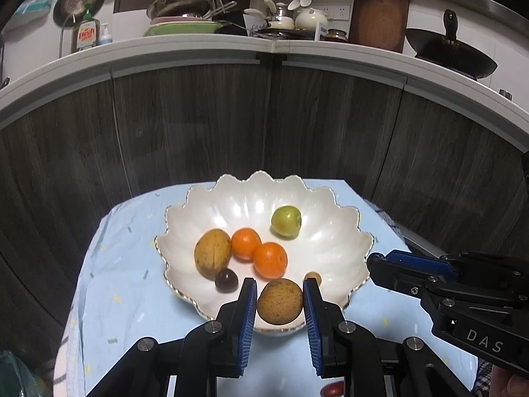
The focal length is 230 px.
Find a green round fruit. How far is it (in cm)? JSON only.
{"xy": [285, 221], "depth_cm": 34.0}
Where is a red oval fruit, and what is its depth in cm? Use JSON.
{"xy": [332, 391], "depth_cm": 18.2}
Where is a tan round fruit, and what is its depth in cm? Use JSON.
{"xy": [281, 298], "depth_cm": 11.3}
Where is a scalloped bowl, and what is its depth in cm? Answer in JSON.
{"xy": [330, 244], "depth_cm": 34.6}
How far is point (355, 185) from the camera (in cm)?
55.3
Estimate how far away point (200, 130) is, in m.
0.512
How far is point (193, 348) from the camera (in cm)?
6.6
